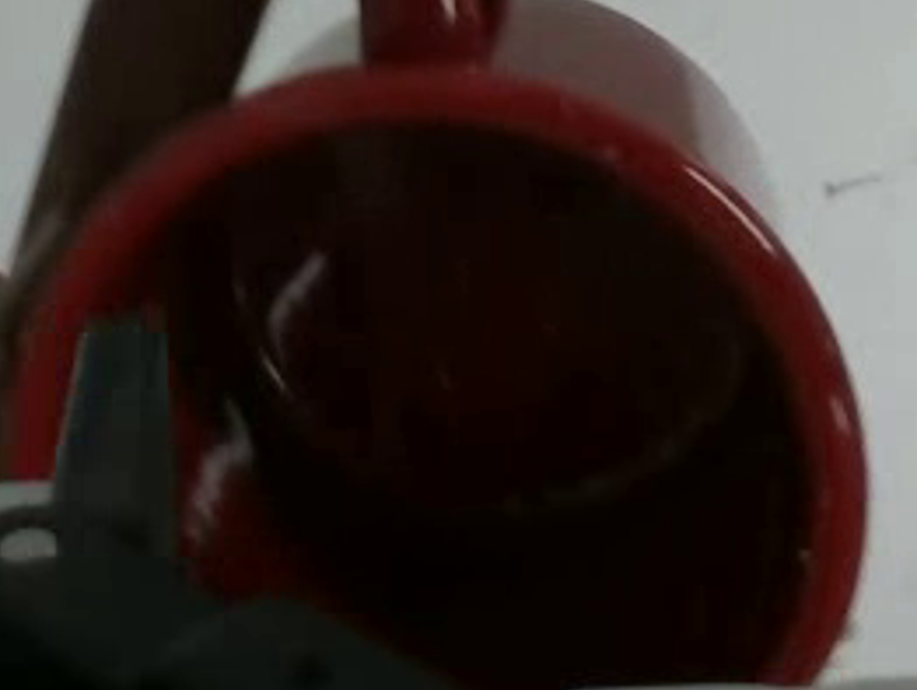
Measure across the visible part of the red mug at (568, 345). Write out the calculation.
Actual size: about 8.3 cm
Endpoints: (220, 110), (864, 545)
Size in pixels = sqrt((864 - 220)^2 + (545 - 110)^2) = 777 px
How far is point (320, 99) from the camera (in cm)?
22.9
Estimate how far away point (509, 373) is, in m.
0.300
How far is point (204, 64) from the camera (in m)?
0.289
